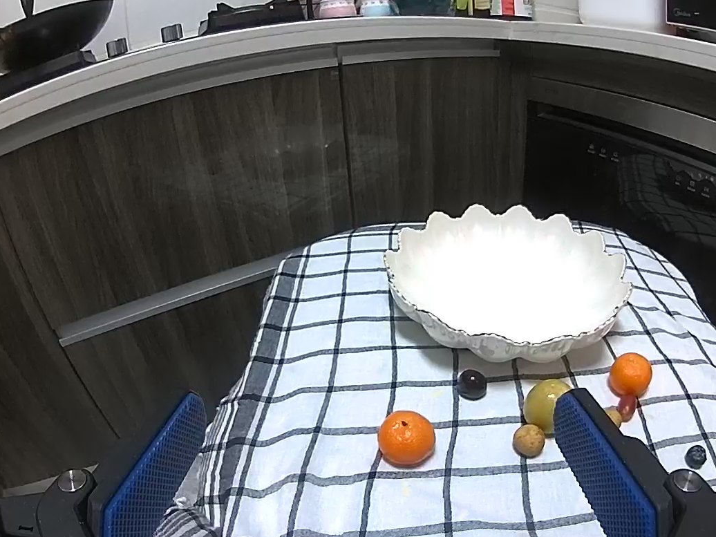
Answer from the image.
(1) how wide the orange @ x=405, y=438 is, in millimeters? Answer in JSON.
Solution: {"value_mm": 45}
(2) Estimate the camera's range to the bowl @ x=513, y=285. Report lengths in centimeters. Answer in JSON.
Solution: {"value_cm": 52.7}
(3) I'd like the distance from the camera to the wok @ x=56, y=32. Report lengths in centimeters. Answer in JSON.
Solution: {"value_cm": 49.9}
